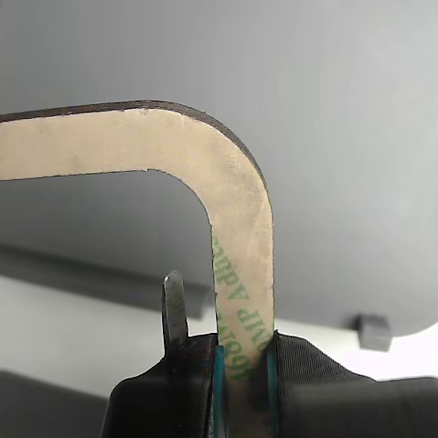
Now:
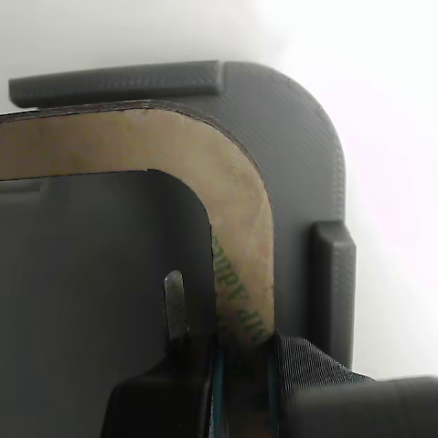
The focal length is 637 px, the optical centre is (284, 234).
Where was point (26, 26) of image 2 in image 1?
out of view
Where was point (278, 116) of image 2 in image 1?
out of view
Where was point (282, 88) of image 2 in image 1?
out of view
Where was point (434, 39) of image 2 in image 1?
out of view
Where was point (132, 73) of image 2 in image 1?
out of view
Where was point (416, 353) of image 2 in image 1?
out of view
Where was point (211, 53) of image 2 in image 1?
out of view
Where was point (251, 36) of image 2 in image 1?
out of view
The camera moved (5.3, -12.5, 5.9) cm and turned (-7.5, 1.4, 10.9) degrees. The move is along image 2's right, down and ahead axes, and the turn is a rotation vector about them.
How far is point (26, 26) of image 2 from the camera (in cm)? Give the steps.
Same point in image 1: out of view, so can't triangulate
Estimated depth ≈ 20.3 cm
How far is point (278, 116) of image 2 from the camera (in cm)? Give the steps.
Same point in image 1: out of view, so can't triangulate
Estimated depth ≈ 16.4 cm
